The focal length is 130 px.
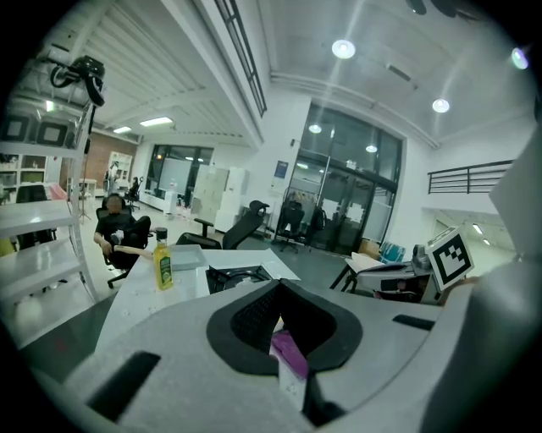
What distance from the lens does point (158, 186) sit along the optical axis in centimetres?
384.8

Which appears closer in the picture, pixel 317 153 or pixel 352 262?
pixel 352 262

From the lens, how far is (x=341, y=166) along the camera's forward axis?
11.013ft

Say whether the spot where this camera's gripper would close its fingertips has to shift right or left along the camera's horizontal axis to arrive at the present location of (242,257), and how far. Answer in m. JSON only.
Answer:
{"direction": "left", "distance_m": 0.192}

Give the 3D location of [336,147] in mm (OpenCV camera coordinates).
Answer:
(1783, -2075, 3366)

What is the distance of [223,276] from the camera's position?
351 millimetres

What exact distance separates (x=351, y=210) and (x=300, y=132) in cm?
269.1

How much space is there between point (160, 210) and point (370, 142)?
7554mm

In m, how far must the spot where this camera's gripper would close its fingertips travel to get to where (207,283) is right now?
0.320

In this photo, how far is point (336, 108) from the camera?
3.133m

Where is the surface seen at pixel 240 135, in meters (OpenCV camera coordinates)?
(-1.006, -2.281, 3.183)

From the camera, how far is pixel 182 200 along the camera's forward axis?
12.503 ft

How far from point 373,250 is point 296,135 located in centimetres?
386.6

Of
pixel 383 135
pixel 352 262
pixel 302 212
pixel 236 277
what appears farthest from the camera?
pixel 383 135

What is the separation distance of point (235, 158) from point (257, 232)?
2155 mm

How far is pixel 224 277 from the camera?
350 mm

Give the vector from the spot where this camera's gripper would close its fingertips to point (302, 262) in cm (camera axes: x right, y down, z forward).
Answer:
(53.6, 91.2, 247.3)

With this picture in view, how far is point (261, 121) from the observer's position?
2507 mm

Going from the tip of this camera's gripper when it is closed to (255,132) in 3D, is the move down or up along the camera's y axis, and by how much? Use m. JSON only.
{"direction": "up", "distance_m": 2.013}

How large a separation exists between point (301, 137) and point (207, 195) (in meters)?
2.965

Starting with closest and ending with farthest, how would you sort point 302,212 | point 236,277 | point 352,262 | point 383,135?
point 236,277 → point 352,262 → point 302,212 → point 383,135

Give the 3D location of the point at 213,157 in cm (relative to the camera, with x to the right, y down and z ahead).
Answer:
(-184.9, -174.2, 335.8)

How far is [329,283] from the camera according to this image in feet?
6.521

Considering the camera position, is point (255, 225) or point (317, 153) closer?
point (255, 225)

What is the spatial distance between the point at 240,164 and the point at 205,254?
326.8 cm

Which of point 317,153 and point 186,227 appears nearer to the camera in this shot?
point 186,227

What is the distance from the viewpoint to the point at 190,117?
2.279m
